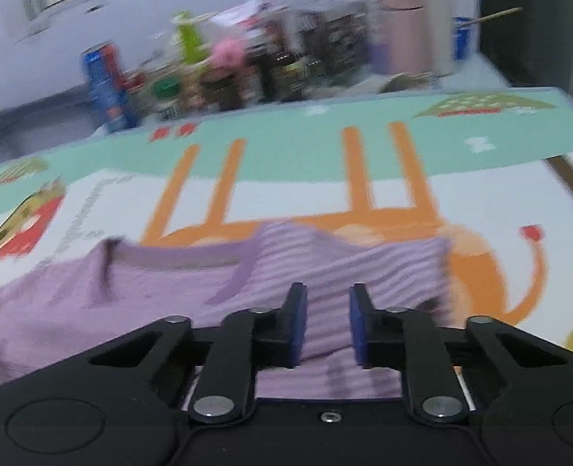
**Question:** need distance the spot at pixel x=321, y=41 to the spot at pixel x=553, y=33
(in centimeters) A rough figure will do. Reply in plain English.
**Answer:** As the crow flies, the spot at pixel x=321, y=41 to the spot at pixel x=553, y=33 is 188 centimeters.

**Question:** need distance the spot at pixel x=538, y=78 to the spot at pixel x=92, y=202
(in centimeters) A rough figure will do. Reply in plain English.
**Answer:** As the crow flies, the spot at pixel x=538, y=78 to the spot at pixel x=92, y=202 is 243 centimeters.

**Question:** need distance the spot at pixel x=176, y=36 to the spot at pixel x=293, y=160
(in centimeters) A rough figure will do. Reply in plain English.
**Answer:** As the crow flies, the spot at pixel x=176, y=36 to the spot at pixel x=293, y=160 is 40 centimeters.

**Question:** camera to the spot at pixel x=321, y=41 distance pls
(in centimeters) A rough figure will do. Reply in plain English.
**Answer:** From the viewpoint of this photo, the spot at pixel x=321, y=41 is 55 centimeters away.

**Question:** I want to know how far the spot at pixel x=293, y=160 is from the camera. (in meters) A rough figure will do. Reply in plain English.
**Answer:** The spot at pixel x=293, y=160 lies at roughly 0.46 meters from the camera.

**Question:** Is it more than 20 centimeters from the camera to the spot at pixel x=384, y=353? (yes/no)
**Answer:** No

